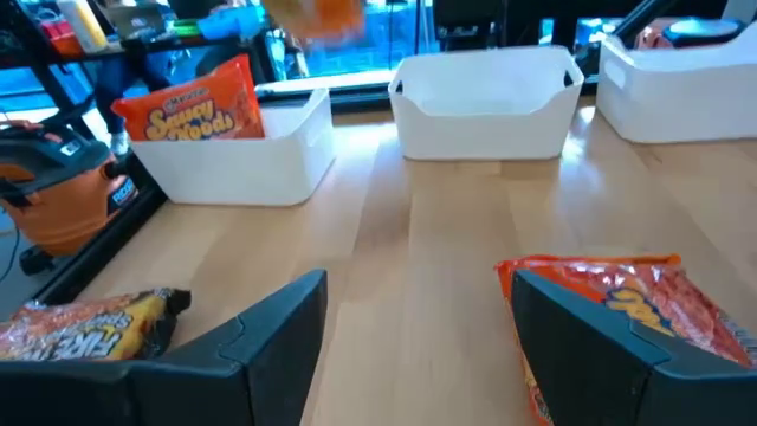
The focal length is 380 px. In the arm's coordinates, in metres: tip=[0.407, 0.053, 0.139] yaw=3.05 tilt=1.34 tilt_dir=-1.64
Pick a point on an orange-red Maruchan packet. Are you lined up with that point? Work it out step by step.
Orange-red Maruchan packet: pixel (206, 108)
Spot straight below the gripper: below the picture
Gap right in the picture ≈ -0.207 m
Gap up in the picture ≈ 0.330 m
Picture right, in the arm's axes = (cos(yaw), sin(yaw)) = (cos(3.05), sin(3.05)) = (-0.996, 0.091)
Picture up, in the arm's axes = (-sin(yaw), cos(yaw)) = (-0.091, -0.996)
Move = gap right × picture right + gap up × picture up = -0.207 × (-0.996, 0.091) + 0.330 × (-0.091, -0.996) = (0.176, -0.348) m
New position = tip + move = (0.407, 0.053) + (0.176, -0.348) = (0.583, -0.295) m
Length of the move = √(0.176² + (-0.348)²) = 0.390 m
Lined up (within 0.02 m)? 0.390 ≥ 0.02, so no
